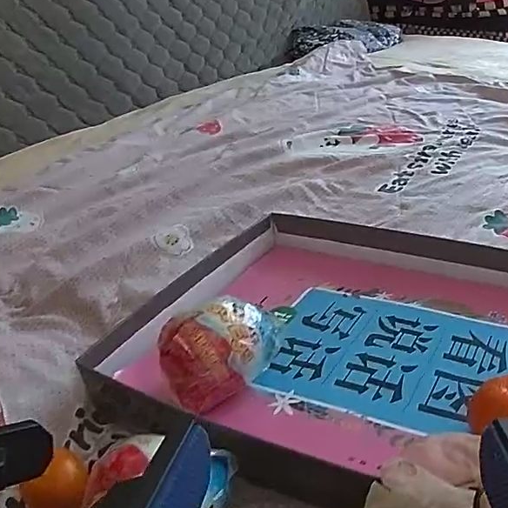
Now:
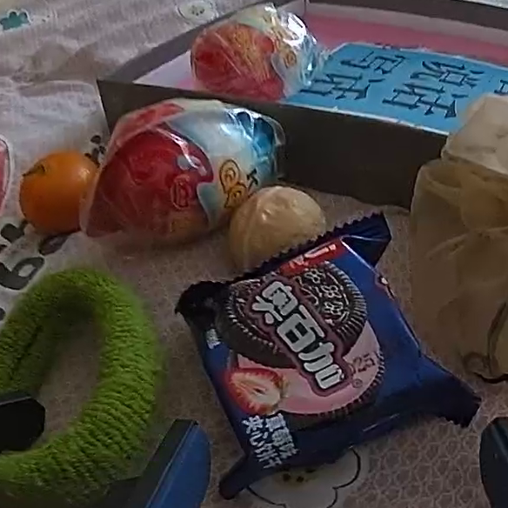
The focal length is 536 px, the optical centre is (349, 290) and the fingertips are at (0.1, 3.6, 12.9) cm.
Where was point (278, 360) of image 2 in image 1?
out of view
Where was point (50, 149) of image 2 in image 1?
[40, 416]
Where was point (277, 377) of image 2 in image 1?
out of view
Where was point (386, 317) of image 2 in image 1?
out of view
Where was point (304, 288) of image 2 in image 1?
out of view
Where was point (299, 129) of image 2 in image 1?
[251, 454]
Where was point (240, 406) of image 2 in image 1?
out of view
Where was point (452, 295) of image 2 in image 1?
out of view
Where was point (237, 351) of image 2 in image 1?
out of view
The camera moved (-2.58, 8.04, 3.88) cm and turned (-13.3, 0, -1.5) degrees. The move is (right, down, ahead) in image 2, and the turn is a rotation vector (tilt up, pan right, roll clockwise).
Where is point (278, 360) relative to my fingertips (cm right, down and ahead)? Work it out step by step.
Same point in image 1: out of view, so can't triangulate
Estimated depth ~ 13.3 cm
Right of the camera = (x - centre x) * depth / focal length = (278 - 349) * 13.3 / 536 = -1.8 cm
Down from the camera = (y - centre y) * depth / focal length = (360 - 290) * 13.3 / 536 = 1.7 cm
Offset = (right, down, depth) - fingertips = (-1.8, 1.7, 13.3) - (0.1, 3.6, 12.9) = (-1.9, -1.9, 0.4) cm
Would closing now pinch that exact spot? maybe
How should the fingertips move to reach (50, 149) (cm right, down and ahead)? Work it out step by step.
Same point in image 1: (40, 416)
Lens distortion: too large to triangulate
Estimated depth ~ 24.6 cm
Right of the camera ~ -15.9 cm
Down from the camera ~ -7.5 cm
Offset = (right, down, depth) - fingertips = (-15.9, -7.5, 24.6) - (0.1, 3.6, 12.9) = (-16.0, -11.1, 11.7) cm
Would closing now pinch that exact spot? no
